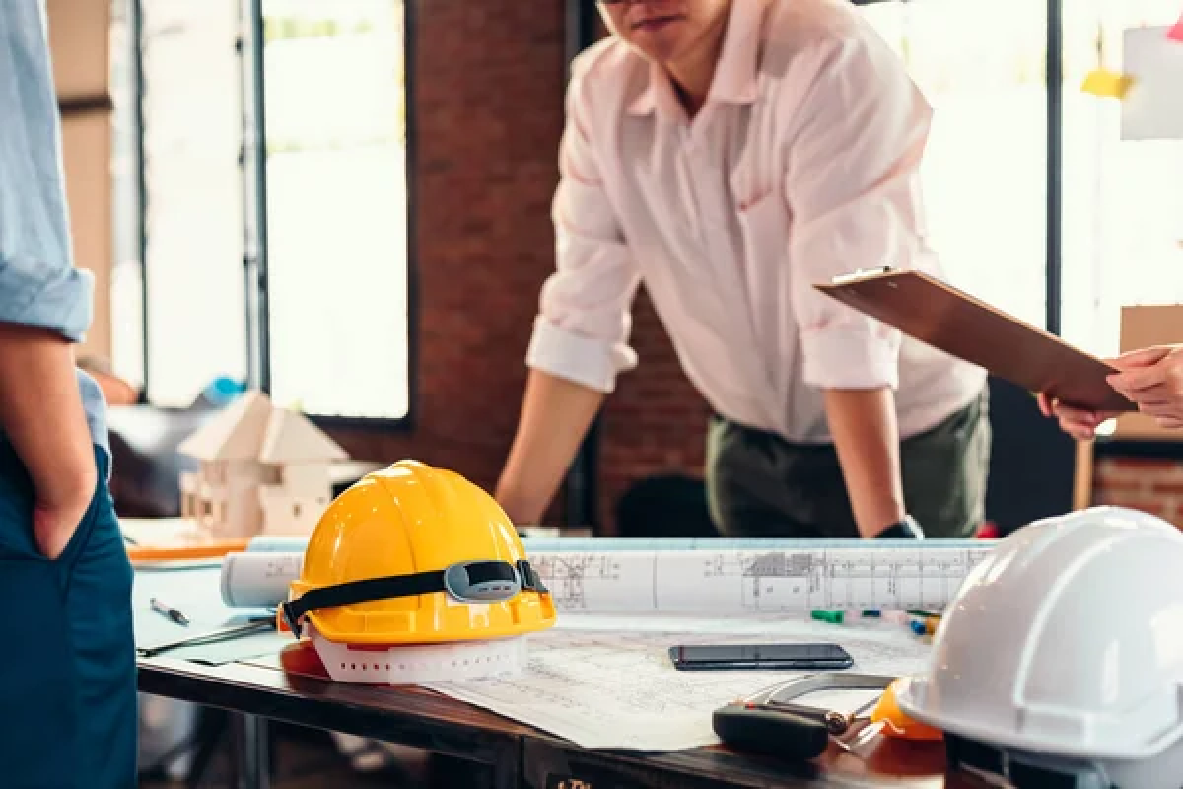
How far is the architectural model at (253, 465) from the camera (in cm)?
191.1
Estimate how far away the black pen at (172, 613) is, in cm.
137.3
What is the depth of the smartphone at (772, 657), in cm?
110.2
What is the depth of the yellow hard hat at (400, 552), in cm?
105.5
